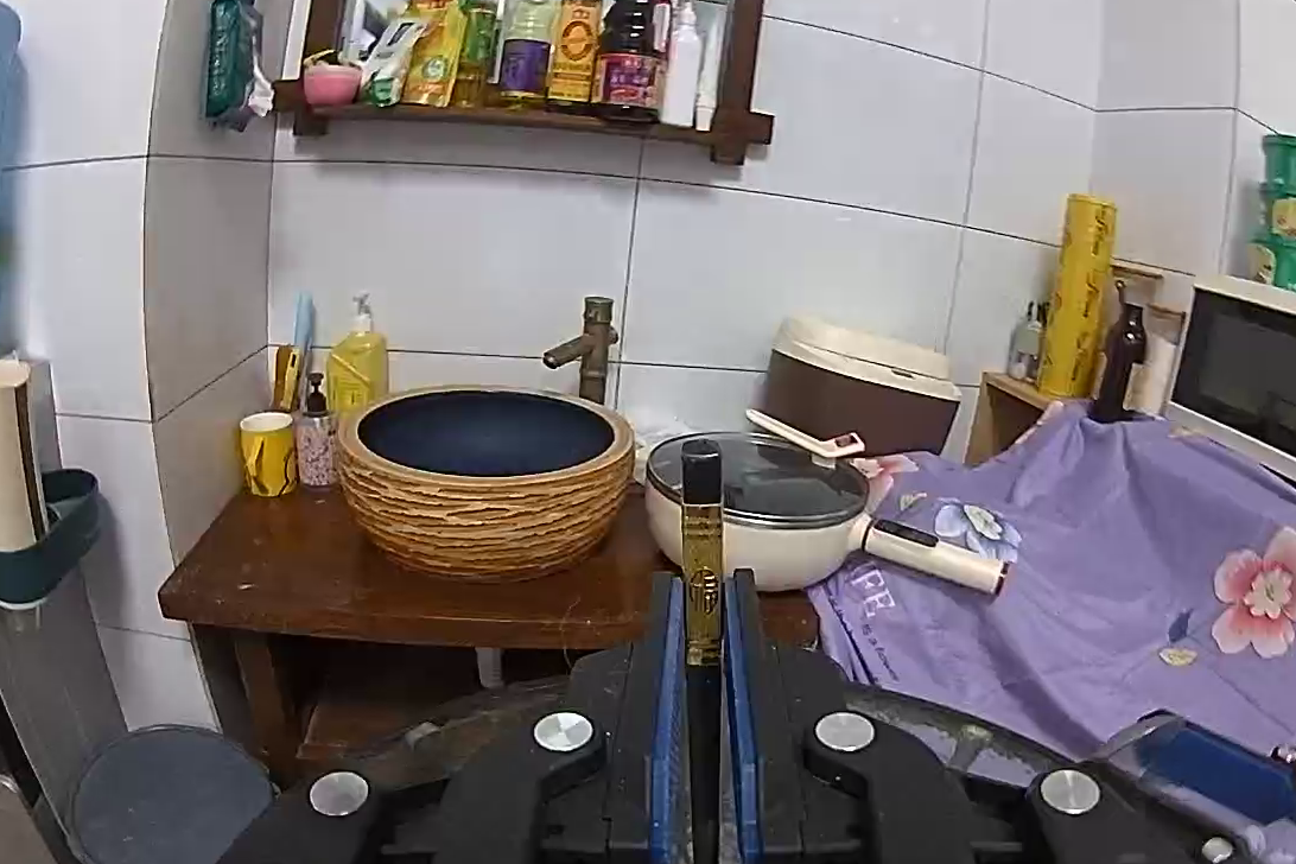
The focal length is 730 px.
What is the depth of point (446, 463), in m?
0.993
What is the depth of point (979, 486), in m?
1.045
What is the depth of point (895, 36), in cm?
112.9
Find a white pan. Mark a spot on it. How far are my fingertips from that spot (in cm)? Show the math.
Where the fingertips would meet: at (705, 594), depth: about 13.1 cm
White pan: at (798, 518), depth: about 81.9 cm
Forward = object depth - fingertip depth = 81.9 - 13.1 = 68.8 cm
Right of the fingertips: about 10.4 cm
Down from the fingertips: about 9.5 cm
Distance = sqrt(forward^2 + right^2 + down^2) = sqrt(68.8^2 + 10.4^2 + 9.5^2) = 70.2 cm
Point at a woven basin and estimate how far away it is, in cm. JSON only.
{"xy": [461, 481], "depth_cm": 74.4}
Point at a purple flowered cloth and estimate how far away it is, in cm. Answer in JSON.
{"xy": [1173, 577], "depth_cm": 81.2}
